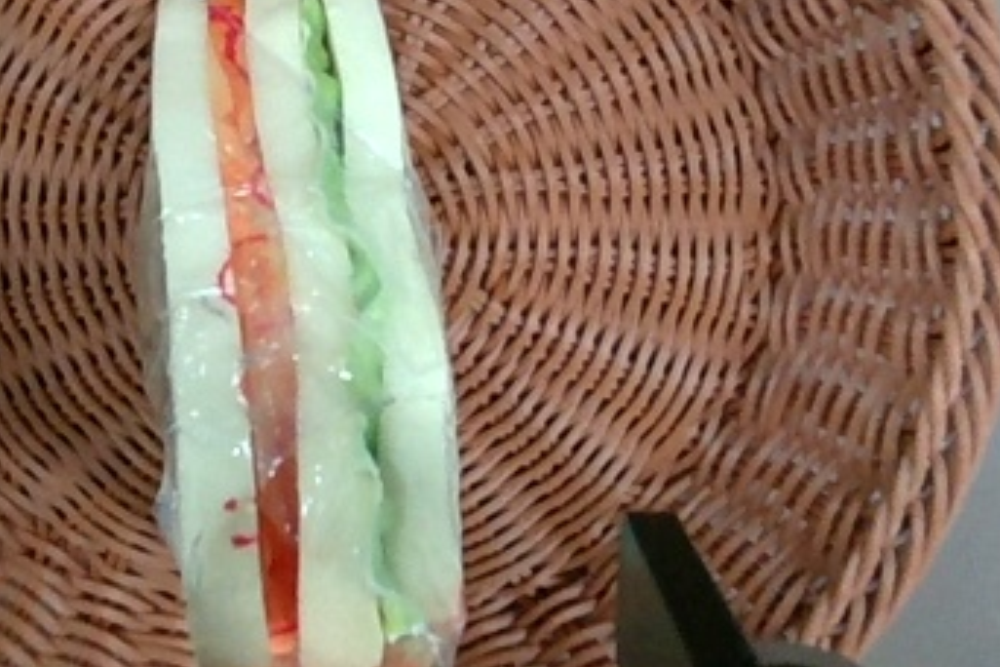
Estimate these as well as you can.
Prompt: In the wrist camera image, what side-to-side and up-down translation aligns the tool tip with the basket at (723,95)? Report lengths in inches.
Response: right: 3.8, up: 2.0

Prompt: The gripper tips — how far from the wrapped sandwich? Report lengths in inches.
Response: 1.5

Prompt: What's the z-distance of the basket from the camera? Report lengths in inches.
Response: 10.7

